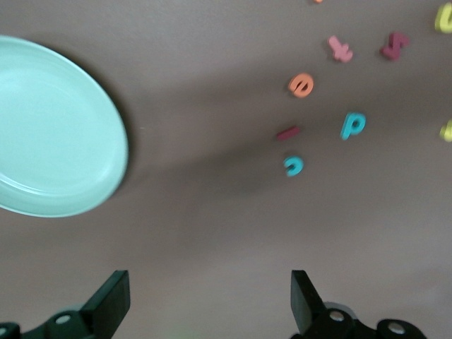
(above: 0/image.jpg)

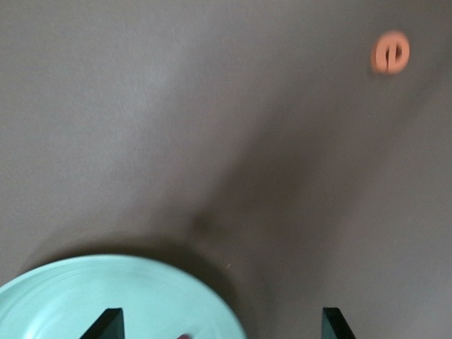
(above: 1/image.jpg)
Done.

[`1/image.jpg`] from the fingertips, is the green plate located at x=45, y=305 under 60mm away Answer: No.
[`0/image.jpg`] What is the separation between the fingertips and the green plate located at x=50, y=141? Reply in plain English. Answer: The green plate located at x=50, y=141 is located 260mm from the end effector's fingertips.
